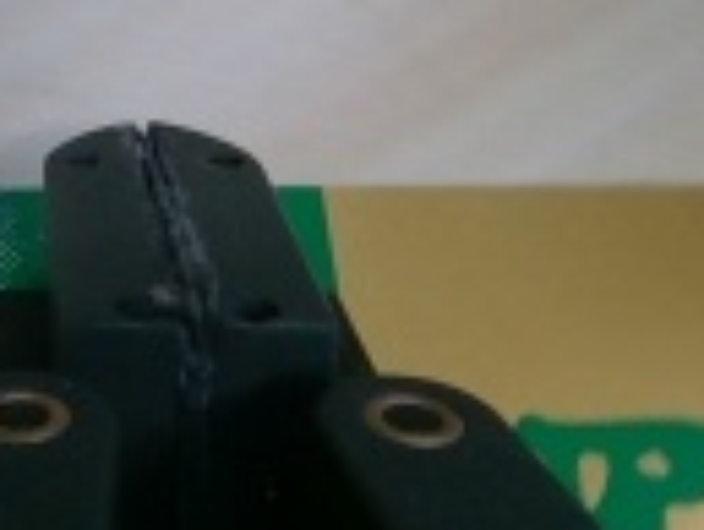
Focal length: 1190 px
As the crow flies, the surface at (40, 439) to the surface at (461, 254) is 0.068 m.
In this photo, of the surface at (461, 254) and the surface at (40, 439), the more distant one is the surface at (461, 254).
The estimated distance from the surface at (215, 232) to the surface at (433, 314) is 0.045 m.
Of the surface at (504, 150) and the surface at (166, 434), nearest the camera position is the surface at (166, 434).
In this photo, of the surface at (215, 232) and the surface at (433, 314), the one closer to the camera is the surface at (215, 232).
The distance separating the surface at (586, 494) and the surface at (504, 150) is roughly 0.036 m.
